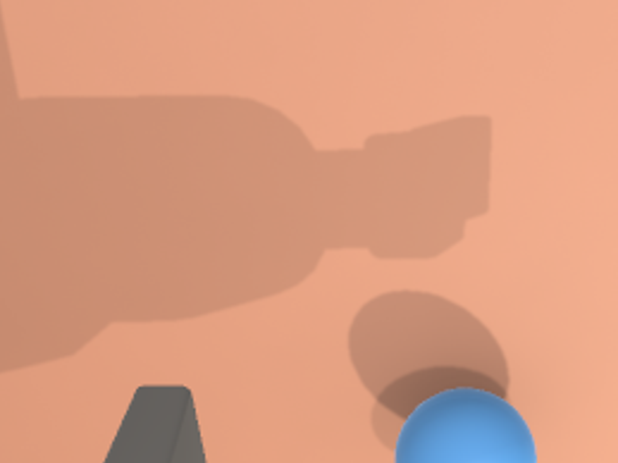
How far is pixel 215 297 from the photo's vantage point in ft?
0.81

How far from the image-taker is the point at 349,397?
264 millimetres

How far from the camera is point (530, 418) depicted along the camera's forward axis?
26.3 centimetres

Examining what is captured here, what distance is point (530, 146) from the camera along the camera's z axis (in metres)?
0.21

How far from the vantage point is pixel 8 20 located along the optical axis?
210mm

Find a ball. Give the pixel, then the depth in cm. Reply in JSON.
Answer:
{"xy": [466, 459], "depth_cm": 23.0}
